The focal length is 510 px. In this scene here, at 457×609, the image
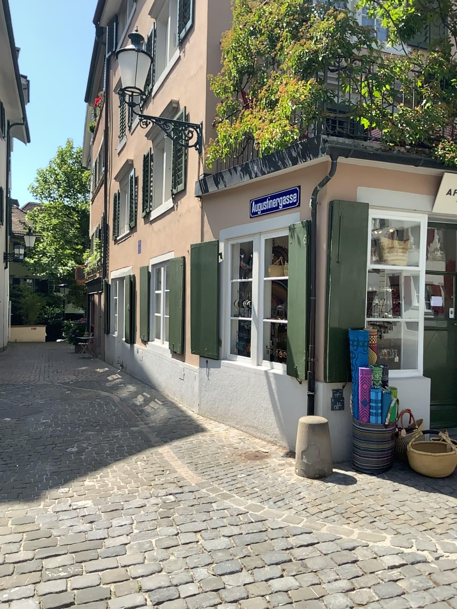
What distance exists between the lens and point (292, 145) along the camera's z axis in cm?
500

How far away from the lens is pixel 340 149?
4.80 m

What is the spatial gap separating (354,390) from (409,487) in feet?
3.19

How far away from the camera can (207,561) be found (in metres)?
3.03

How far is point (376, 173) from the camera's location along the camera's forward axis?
191 inches

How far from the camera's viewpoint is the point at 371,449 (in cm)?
452

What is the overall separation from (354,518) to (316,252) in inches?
92.4

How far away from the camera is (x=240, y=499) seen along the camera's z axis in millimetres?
3883

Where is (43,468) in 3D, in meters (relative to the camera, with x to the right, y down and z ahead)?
(-1.71, 1.52, 4.66)

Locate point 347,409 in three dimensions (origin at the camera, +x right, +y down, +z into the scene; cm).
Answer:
(113, 102, 486)

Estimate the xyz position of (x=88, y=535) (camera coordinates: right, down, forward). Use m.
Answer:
(-0.93, 1.54, 3.37)

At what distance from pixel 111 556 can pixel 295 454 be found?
192cm

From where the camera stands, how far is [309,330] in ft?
15.8

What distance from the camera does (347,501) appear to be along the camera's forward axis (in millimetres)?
3848

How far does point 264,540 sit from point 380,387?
1.84 metres

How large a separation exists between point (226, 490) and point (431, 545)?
5.09 ft

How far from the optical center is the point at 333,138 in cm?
478
